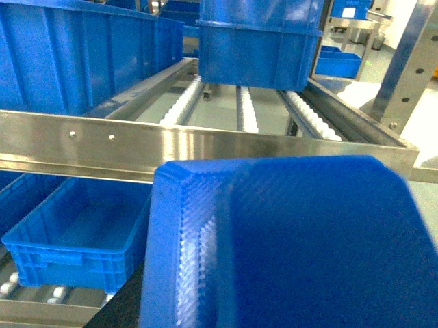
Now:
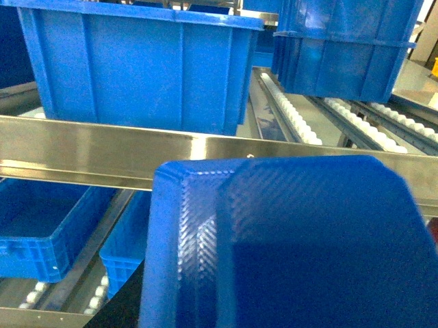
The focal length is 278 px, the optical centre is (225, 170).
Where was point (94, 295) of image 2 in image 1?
[8, 281]
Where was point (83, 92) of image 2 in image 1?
out of view
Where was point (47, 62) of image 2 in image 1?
out of view
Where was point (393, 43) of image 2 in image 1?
[299, 30]
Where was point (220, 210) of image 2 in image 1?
on the gripper
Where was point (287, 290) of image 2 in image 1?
on the gripper
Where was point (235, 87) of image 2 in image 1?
[62, 68]
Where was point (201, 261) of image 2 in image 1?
moved
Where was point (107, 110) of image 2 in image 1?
out of view
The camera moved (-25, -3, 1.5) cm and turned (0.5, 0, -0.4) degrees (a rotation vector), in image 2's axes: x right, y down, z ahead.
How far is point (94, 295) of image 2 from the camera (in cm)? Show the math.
Same point in image 1: (8, 281)
Lens distortion: small
Corrected for the turn = (8, 281) rotated by (-0.5, 0, 0.4) degrees = (6, 282)
Parallax in x = 6 - 94 = -88 px
Pixels from centre = 6 - 225 = -219 px
Depth = (focal length * move right - pixels from centre * move ahead) / parallax = (278 * (-25) - (-219) * 1.5) / (-88) = (-6950 - (-328.5)) / (-88) = -6621.5 / (-88) = 75.2 cm
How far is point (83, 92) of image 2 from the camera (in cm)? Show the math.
Same point in image 1: out of view, so can't triangulate
Depth by eye ≈ 39.5 cm
